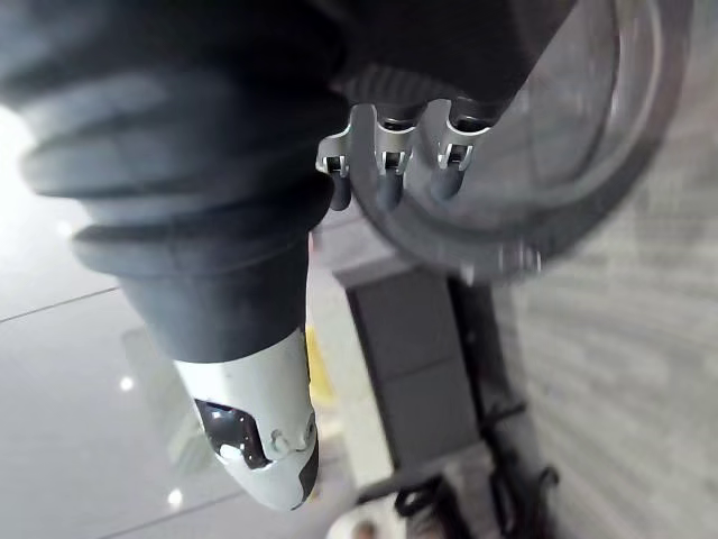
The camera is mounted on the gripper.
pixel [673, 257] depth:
66.7 cm
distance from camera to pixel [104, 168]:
4.2 cm
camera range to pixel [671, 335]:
72.2 cm
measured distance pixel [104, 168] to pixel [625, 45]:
23.8 cm
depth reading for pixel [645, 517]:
95.1 cm
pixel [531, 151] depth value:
19.7 cm
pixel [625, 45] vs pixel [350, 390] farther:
pixel [350, 390]
